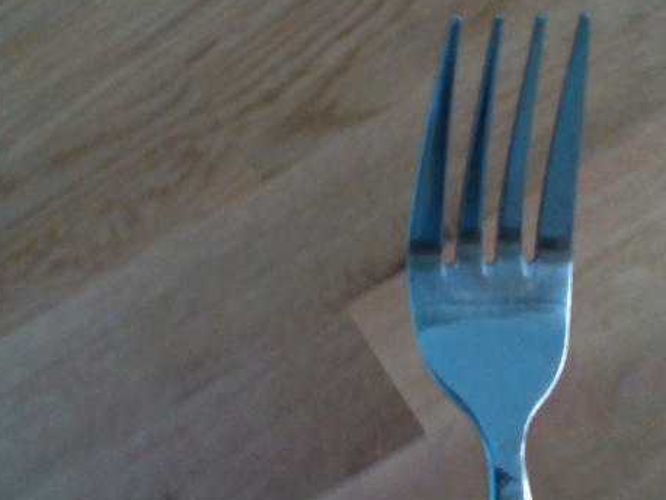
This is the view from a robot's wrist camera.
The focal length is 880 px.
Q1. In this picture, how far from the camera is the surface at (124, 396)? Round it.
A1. 28 centimetres

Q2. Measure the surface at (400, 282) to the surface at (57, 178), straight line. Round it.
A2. 12 centimetres

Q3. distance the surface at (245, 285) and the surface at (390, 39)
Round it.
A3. 9 centimetres

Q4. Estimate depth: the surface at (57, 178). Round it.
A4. 29 centimetres

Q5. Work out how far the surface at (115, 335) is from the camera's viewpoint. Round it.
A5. 28 centimetres

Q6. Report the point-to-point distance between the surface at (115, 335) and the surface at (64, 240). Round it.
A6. 4 centimetres

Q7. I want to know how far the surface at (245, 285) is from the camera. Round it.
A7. 29 centimetres

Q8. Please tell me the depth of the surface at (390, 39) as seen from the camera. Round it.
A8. 29 centimetres

